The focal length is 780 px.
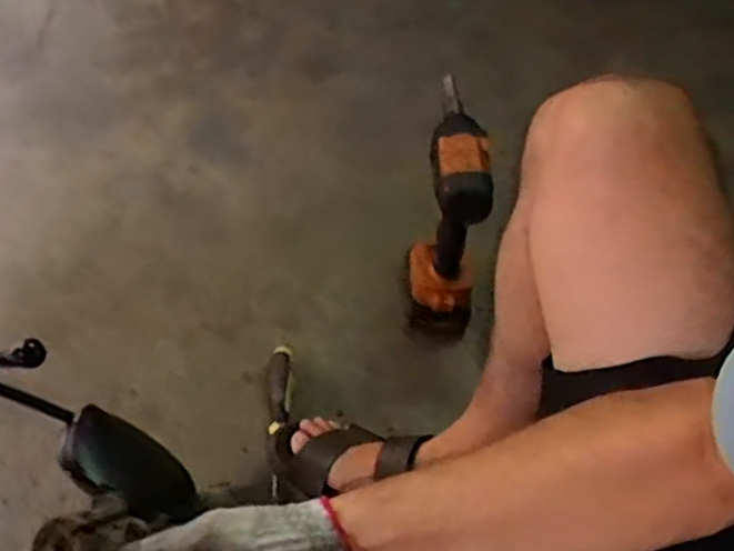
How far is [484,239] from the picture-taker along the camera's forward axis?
3.528ft

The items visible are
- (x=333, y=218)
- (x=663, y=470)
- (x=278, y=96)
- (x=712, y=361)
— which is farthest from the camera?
(x=278, y=96)

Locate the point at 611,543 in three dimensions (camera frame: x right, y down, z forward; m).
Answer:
(0.139, 0.153, 0.444)

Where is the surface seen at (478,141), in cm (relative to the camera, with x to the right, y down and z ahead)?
(12.2, -14.7, 86.0)

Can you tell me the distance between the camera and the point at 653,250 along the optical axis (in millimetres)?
493

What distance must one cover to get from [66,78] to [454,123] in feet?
2.836

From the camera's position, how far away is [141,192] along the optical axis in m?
1.174

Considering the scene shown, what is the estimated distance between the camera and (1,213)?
3.724 ft

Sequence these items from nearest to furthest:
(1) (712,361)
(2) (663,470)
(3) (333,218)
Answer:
(2) (663,470) → (1) (712,361) → (3) (333,218)

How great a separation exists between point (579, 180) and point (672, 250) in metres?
0.076

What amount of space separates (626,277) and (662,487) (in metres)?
0.133

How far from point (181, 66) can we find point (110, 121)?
24.6 centimetres

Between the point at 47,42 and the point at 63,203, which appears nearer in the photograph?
the point at 63,203

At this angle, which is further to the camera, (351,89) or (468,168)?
(351,89)

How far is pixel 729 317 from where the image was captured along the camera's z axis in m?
0.493

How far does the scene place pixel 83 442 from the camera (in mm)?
534

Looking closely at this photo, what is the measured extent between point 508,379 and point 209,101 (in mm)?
902

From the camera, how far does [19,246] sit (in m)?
1.093

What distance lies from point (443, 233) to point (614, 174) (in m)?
0.422

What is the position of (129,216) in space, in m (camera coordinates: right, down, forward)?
(-0.350, -0.087, 1.149)

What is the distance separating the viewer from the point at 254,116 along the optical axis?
4.235 feet

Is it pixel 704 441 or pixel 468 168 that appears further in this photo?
pixel 468 168

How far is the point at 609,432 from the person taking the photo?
442 millimetres
